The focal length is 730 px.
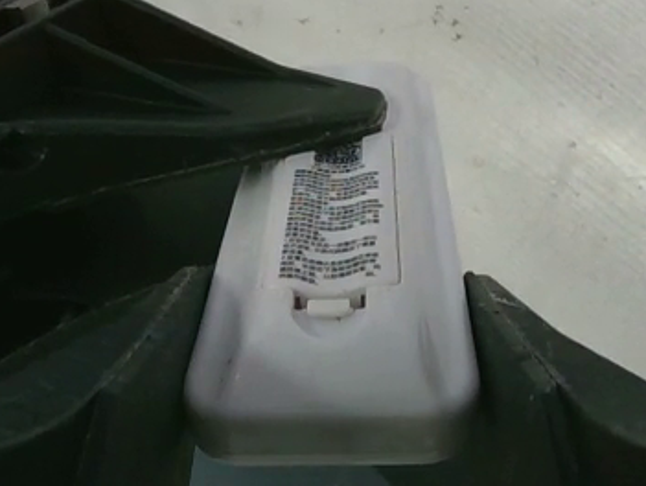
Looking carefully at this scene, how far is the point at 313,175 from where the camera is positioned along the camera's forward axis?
15.7 cm

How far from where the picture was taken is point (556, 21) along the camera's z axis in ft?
1.11

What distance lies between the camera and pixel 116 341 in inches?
4.01

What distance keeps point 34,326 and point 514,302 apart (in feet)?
0.35

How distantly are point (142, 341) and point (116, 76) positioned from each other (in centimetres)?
8.4

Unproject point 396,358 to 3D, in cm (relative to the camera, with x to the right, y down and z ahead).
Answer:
(1.2, 1.8, 11.8)

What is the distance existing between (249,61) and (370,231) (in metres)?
0.06

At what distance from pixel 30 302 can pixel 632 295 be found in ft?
0.94

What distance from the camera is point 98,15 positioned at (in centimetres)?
18.0

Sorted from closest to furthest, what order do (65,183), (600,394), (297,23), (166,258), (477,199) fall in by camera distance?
1. (600,394)
2. (65,183)
3. (166,258)
4. (477,199)
5. (297,23)

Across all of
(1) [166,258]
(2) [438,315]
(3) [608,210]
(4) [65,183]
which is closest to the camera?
(2) [438,315]

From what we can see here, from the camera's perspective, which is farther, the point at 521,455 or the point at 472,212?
the point at 472,212

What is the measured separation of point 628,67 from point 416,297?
0.25 meters

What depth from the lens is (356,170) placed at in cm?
15.7

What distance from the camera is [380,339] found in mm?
121

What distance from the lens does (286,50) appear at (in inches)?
17.18

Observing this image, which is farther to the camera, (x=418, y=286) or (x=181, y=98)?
(x=181, y=98)

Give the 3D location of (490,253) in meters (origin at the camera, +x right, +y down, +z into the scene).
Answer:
(0.091, 0.005, 0.392)

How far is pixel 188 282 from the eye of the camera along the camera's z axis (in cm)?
13.2

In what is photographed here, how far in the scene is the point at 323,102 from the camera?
0.17m

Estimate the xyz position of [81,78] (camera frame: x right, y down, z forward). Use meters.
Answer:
(-0.056, -0.038, 0.168)

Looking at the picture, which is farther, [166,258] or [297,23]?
[297,23]

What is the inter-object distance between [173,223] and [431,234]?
0.07m
